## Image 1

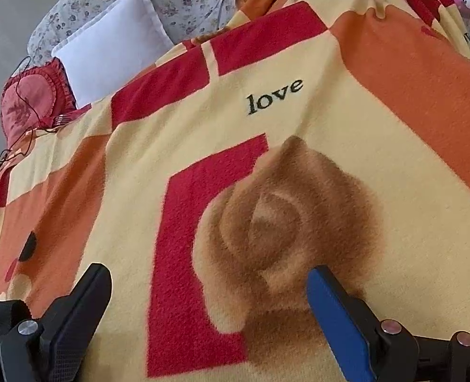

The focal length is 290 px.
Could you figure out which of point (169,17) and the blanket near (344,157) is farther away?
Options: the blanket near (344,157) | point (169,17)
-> point (169,17)
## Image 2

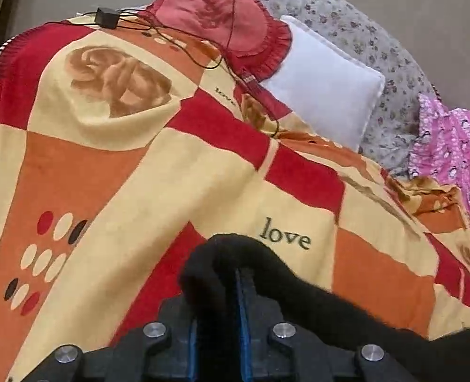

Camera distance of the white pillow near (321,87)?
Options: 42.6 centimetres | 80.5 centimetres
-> 80.5 centimetres
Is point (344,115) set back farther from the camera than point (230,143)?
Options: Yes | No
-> Yes
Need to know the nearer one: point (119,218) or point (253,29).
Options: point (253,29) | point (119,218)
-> point (119,218)
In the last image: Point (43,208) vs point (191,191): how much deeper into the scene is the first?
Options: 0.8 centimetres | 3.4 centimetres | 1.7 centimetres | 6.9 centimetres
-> 6.9 centimetres
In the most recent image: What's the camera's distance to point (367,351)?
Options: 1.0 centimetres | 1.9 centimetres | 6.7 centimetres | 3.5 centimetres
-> 6.7 centimetres
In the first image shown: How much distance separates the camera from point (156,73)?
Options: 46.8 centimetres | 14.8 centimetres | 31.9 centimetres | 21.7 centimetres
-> 31.9 centimetres
